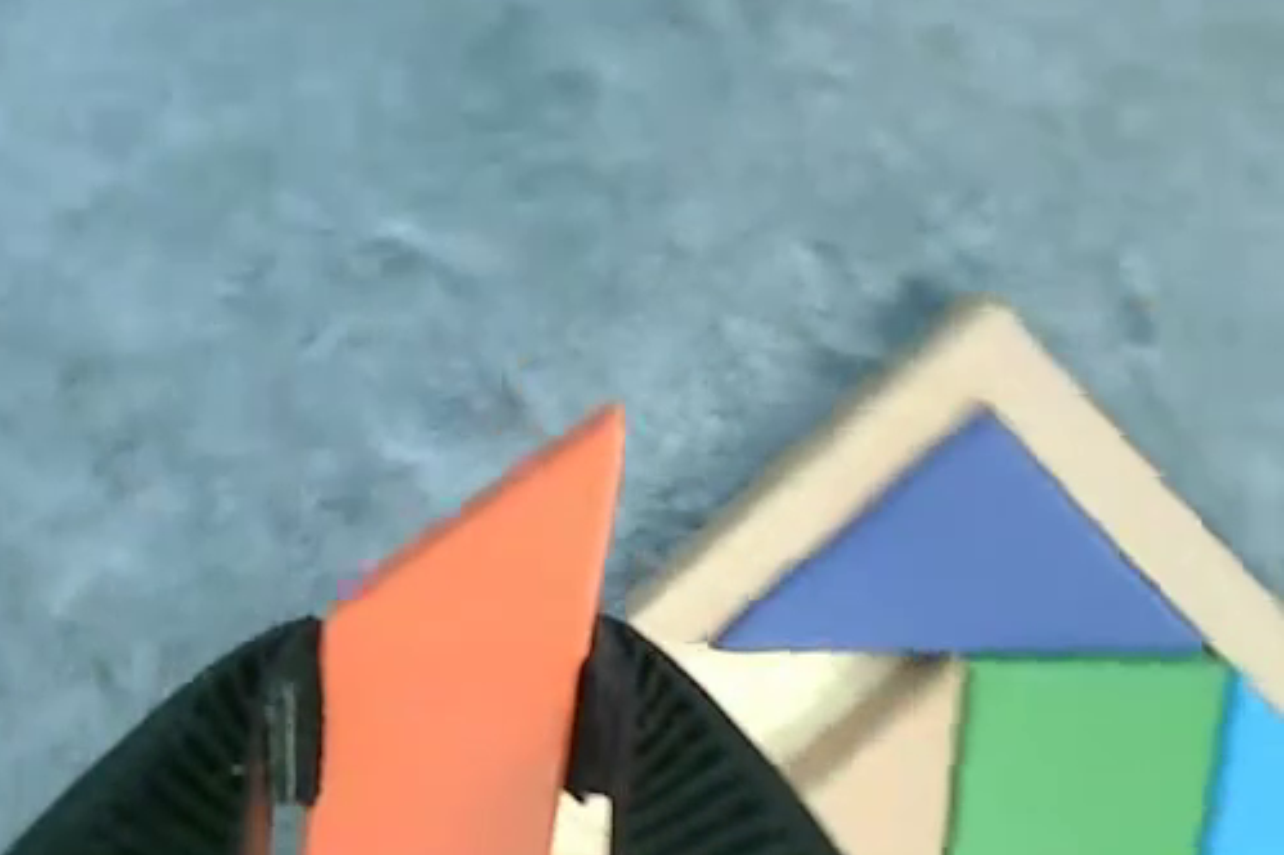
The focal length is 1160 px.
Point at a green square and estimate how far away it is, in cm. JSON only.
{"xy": [1084, 758], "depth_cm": 16.0}
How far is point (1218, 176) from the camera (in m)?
0.150
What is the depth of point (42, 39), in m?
0.151
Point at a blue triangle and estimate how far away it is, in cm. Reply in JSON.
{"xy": [976, 552], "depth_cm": 15.4}
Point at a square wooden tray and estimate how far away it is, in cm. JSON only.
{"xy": [847, 464], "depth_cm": 15.3}
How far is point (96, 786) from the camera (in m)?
0.096
